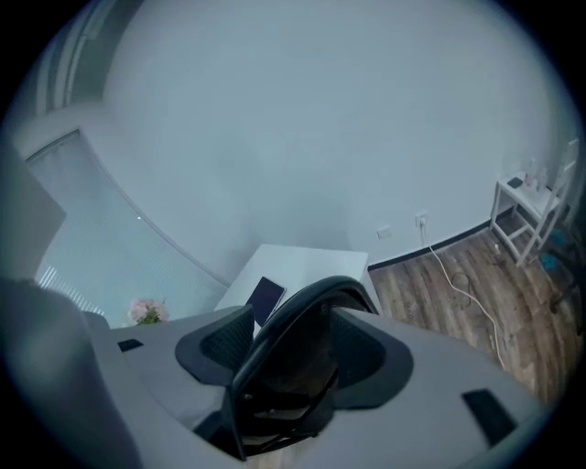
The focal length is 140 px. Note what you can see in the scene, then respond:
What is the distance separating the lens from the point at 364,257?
354 mm

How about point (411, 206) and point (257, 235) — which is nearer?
point (411, 206)

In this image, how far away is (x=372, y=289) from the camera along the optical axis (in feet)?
1.524

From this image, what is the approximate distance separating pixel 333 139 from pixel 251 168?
421mm

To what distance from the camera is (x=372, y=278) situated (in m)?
1.019

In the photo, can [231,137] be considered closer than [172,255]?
Yes

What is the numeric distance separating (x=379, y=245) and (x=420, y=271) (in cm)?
40.3

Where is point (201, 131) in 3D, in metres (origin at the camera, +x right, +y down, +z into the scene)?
(-0.465, -0.549, 0.524)

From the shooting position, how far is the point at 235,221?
2.951ft

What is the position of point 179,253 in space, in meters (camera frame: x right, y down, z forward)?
(-0.763, 0.097, 0.779)

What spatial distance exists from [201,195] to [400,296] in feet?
5.013

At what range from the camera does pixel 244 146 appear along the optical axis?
575 mm

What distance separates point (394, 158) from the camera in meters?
0.510

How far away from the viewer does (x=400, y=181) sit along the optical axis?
0.572m

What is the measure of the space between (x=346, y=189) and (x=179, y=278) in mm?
1141

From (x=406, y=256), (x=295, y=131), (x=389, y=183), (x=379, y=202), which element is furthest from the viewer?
(x=406, y=256)

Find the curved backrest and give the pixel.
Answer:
(301,311)

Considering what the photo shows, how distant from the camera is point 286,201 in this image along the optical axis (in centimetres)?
76.0
